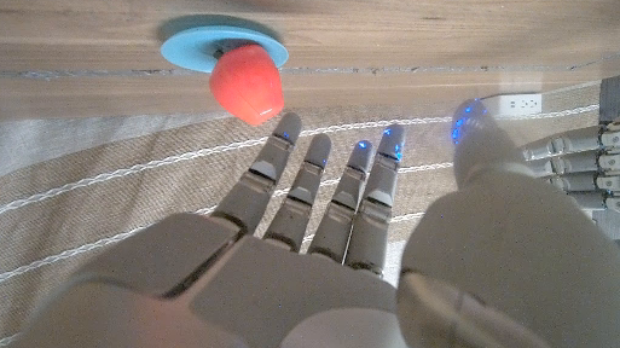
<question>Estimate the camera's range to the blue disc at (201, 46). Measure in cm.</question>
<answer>22.8 cm</answer>
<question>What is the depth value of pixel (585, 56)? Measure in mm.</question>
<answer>330 mm</answer>
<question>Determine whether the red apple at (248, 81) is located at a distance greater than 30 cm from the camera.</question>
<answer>no</answer>
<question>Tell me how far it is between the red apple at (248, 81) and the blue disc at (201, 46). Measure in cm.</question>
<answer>4.4 cm</answer>
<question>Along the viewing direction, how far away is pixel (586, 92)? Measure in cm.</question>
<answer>62.0 cm</answer>
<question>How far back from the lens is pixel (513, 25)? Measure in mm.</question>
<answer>226 mm</answer>
